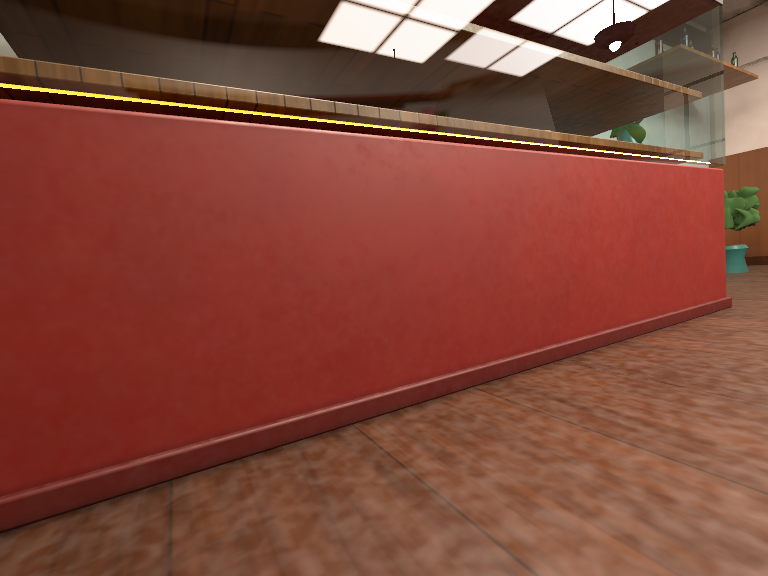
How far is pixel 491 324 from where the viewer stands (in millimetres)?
1425

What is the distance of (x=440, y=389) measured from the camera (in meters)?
1.288

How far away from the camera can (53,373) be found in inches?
31.85

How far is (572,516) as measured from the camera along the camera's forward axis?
0.672 metres

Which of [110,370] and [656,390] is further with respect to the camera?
[656,390]

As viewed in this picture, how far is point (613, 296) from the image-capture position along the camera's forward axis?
180.6 centimetres

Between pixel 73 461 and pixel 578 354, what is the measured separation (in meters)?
1.752

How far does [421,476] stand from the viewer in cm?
83.6

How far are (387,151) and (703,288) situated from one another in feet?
7.279

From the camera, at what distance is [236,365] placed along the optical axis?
38.89 inches

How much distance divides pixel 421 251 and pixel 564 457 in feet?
2.331

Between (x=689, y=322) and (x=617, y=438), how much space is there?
1.632m

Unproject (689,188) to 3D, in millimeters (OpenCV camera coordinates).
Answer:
(1742, -567, 2147)

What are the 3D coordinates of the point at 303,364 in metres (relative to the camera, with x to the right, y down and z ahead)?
(-0.230, 0.218, 1.075)

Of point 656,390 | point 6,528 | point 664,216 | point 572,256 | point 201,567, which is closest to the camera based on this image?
point 201,567

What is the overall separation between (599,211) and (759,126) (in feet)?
18.063

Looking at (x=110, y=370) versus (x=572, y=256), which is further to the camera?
(x=572, y=256)

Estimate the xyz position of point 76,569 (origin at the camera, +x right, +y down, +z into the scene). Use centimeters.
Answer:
(-52.9, 48.5, 64.8)

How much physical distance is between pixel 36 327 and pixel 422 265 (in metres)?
0.996

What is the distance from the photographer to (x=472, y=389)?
1.347 m

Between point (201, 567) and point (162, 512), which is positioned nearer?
point (201, 567)

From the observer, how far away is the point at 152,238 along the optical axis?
2.926ft

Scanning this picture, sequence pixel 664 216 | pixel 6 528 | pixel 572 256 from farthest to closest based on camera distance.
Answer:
pixel 664 216 > pixel 572 256 > pixel 6 528
